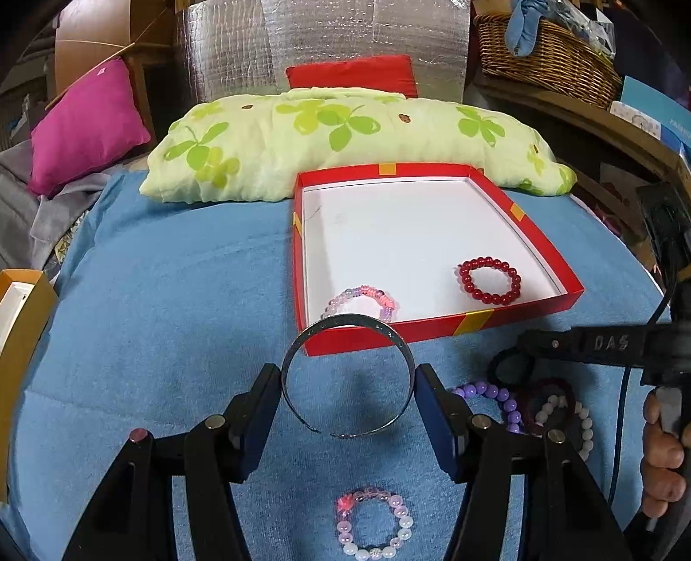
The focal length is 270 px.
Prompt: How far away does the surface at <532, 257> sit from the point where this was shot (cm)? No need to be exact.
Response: I'd estimate 26 centimetres.

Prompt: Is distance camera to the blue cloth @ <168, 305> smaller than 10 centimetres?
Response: no

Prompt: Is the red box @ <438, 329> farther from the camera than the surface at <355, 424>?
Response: yes

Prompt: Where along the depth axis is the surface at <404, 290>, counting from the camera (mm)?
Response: Around 227 millimetres.

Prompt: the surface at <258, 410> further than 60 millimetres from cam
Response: yes

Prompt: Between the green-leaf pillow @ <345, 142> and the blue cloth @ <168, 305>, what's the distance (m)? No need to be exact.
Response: I get 0.30 metres.

